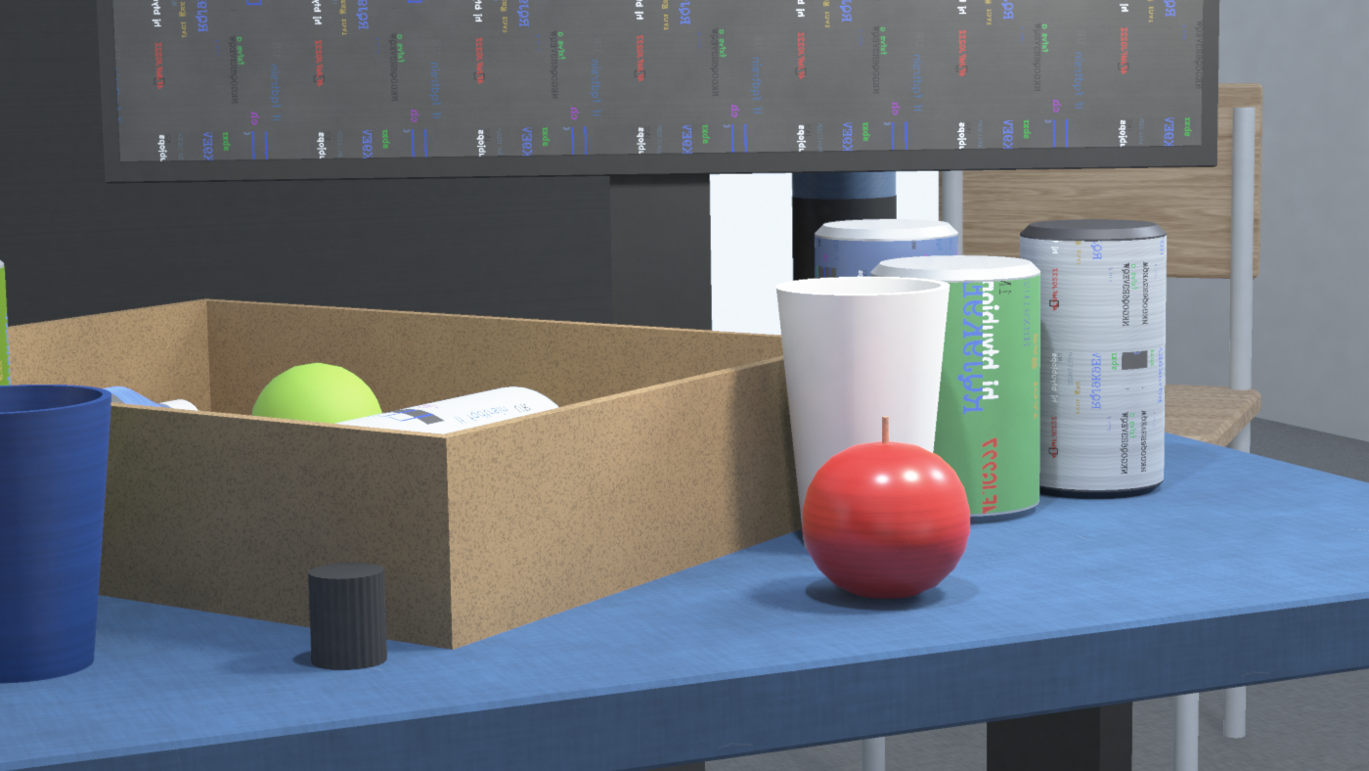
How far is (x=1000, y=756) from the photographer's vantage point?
2.727 meters

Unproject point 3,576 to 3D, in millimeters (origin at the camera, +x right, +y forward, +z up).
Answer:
(-226, 832, -63)

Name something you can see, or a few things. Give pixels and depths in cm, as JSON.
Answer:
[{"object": "cap", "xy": [347, 615], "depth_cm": 84.8}, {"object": "monitor", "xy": [651, 99], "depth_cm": 136.2}]

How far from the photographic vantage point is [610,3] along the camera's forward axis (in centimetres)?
135.4

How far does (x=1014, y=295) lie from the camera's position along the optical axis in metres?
1.072

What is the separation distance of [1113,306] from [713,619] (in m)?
0.296

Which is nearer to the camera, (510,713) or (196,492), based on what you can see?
(510,713)

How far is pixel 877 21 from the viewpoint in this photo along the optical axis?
1354 millimetres

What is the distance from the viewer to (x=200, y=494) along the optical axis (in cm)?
93.4

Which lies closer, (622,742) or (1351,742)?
(622,742)

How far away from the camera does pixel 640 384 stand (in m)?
1.177

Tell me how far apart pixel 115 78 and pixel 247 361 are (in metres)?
0.182

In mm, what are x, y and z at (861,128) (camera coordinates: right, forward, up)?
(96, 1362, 139)

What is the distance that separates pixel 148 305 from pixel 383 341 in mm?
527

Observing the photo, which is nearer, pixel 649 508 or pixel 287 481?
pixel 287 481

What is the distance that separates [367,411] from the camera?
1.135m

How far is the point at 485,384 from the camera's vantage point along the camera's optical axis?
1.228 metres

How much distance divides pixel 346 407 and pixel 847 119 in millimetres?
370
